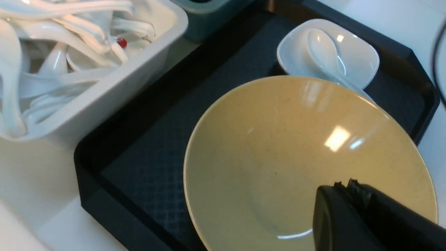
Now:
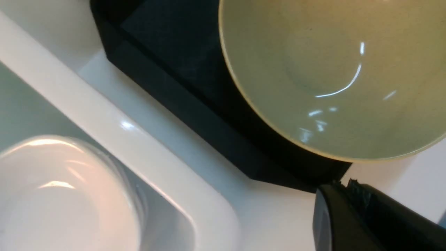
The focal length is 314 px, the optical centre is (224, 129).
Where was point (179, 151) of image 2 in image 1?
out of view
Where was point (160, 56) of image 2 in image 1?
[134, 200]
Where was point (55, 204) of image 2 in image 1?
out of view
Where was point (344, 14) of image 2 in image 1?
[305, 158]
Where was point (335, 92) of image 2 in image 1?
[305, 233]
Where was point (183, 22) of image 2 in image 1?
[159, 167]
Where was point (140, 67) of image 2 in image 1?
[111, 213]
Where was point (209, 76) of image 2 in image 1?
[181, 218]
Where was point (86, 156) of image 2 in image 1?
out of view
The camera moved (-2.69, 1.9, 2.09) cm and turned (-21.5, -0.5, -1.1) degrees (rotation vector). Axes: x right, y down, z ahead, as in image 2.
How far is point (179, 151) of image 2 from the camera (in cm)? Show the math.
Same point in image 1: out of view, so can't triangulate
Depth ≈ 30.1 cm
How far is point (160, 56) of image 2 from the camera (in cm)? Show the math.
Same point in image 1: (134, 200)
Lens distortion: small
Corrected for the turn = (134, 200) rotated by (21.5, 0.5, 1.1) degrees = (138, 79)
Disparity in y = 79 − 56 = 23 px
Pixels from centre = 79 − 129 = -50 px
Depth = (focal length × move down − pixels from centre × move ahead) / disparity = (314 × 1.9 − (-50) × 2.09) / 23 = (596.6 − (-104.5)) / 23 = 701.1 / 23 = 30.5 cm
